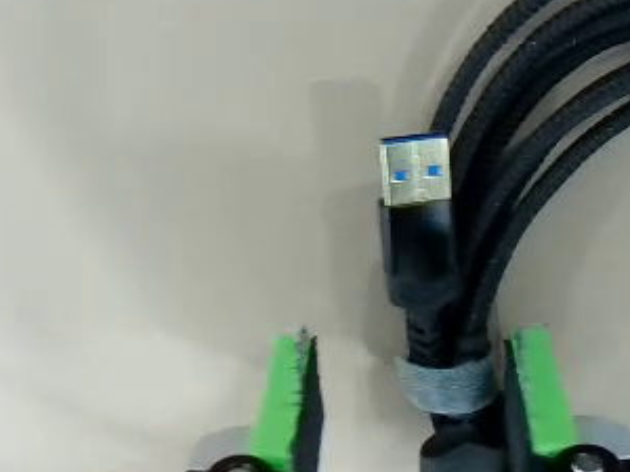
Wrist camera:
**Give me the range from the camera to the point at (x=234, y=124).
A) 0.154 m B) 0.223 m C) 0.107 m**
A

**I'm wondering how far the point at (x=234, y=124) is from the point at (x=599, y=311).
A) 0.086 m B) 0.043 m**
A

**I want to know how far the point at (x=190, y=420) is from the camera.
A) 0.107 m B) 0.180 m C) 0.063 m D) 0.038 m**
B

